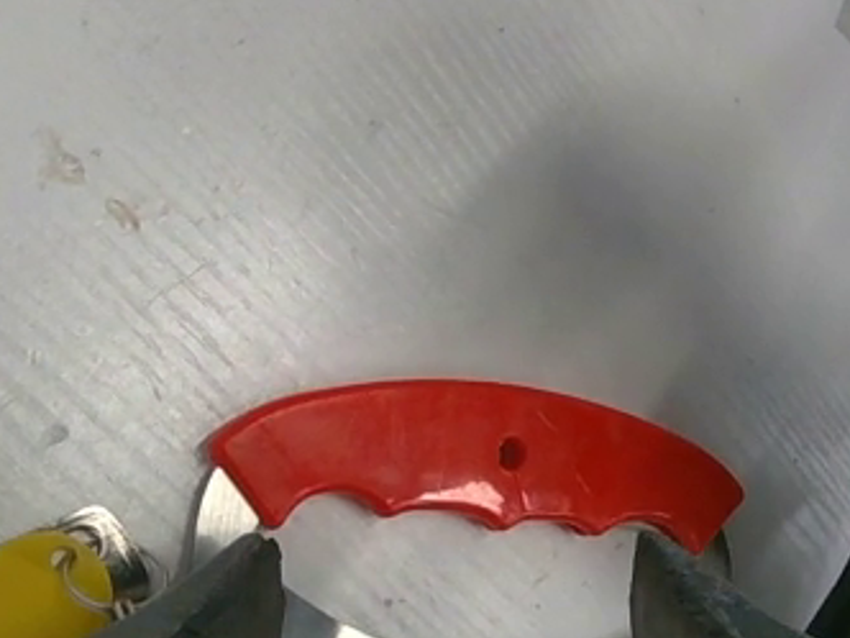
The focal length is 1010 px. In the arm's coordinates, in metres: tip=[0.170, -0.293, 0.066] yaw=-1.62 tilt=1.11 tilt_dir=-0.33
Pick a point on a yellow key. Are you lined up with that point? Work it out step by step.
Yellow key: pixel (34, 600)
Where the gripper would land if lowered vertically: (339, 561)
Error right in the picture ≈ -0.054 m
Error up in the picture ≈ -0.008 m
Picture right, in the arm's axes = (cos(yaw), sin(yaw)) = (cos(-1.62), sin(-1.62)) = (-0.049, -0.999)
Picture up, in the arm's axes = (-sin(yaw), cos(yaw)) = (0.999, -0.049)
Move = error right · picture right + error up · picture up = -0.054 · (-0.049, -0.999) + (-0.008) · (0.999, -0.049) = (-0.005, 0.054) m
Goal = tip + move = (0.170, -0.293) + (-0.005, 0.054) = (0.165, -0.239) m
Length of the move = √((-0.005)² + 0.054²) = 0.054 m
Lined up (within 0.02 m)? 0.054 ≥ 0.02, so no
